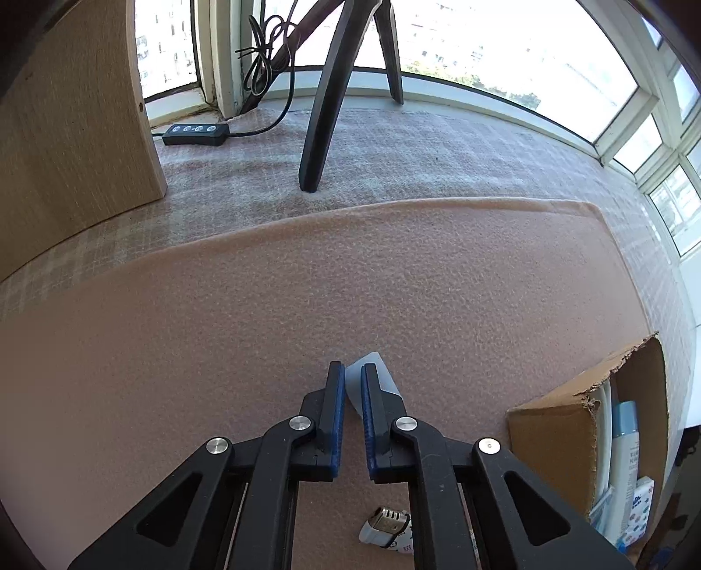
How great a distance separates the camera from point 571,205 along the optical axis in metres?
0.255

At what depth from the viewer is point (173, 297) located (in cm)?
13.1

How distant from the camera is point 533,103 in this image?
324 mm

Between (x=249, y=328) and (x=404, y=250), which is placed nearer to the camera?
(x=249, y=328)

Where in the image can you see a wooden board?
[65,131]

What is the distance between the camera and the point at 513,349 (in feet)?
0.507

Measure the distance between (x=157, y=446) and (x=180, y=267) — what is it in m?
0.104

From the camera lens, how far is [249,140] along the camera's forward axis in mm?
192

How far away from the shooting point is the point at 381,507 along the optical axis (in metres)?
0.104

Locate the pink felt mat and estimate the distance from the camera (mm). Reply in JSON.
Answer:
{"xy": [263, 308], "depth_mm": 139}

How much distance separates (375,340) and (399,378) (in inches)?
0.95

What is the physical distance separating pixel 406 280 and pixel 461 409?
8.3cm

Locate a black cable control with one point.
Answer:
(196,133)

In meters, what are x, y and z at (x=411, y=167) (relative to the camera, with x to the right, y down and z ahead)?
(0.051, -0.113, 0.208)

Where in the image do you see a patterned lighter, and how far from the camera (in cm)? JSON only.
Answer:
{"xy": [386, 525], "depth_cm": 9.6}

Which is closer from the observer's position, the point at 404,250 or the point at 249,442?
the point at 249,442

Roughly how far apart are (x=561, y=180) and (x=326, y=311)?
402mm

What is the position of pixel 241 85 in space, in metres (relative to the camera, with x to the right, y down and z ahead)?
(-0.104, -0.201, 0.178)

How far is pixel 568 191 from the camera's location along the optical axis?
0.275 metres

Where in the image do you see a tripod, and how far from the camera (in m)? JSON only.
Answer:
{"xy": [324, 110], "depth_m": 0.143}

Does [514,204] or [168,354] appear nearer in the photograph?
[168,354]

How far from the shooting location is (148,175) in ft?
0.443

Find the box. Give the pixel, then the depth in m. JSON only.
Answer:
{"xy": [569, 417], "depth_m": 0.086}
